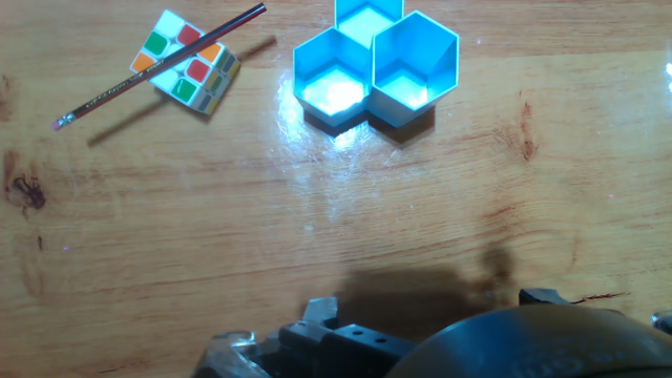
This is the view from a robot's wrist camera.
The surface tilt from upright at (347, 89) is 87 degrees.
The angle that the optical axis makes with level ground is 88 degrees.
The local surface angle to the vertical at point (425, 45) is 1 degree.
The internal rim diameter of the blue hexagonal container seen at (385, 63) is 5.6 centimeters.
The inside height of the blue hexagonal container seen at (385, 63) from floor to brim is 10.7 centimeters.
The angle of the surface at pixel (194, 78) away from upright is 88 degrees.
